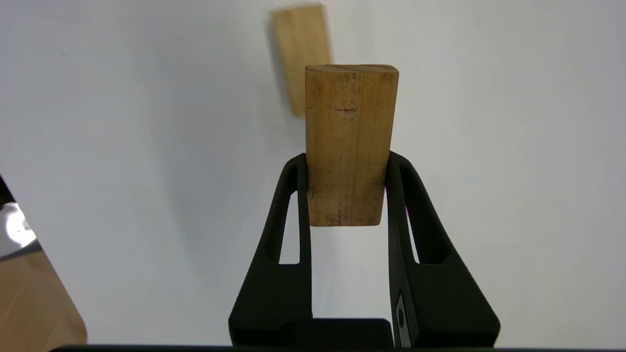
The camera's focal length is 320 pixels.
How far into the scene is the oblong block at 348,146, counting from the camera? 12.1cm
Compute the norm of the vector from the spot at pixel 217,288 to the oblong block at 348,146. 21.3cm
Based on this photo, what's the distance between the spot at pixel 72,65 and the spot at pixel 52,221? 11.6cm
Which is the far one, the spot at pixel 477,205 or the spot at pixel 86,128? the spot at pixel 477,205
